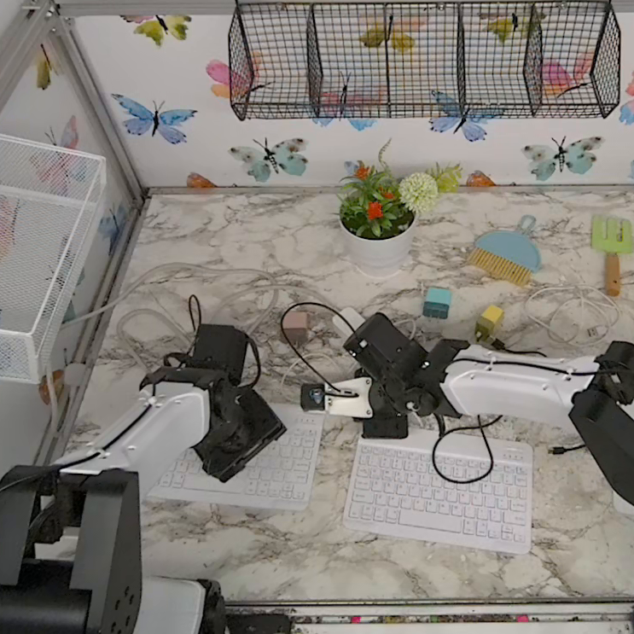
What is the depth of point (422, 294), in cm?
107.8
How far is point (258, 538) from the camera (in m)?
0.837
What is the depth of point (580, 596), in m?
0.794
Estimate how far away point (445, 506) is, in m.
0.856
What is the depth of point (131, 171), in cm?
121.5
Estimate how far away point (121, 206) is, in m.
1.239
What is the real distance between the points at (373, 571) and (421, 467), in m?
0.145
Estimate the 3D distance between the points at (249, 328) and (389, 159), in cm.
35.2
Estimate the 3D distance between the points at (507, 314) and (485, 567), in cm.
38.8
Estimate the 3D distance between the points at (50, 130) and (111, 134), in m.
0.137
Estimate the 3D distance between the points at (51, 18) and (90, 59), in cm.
11.1
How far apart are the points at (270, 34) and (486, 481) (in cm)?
72.5
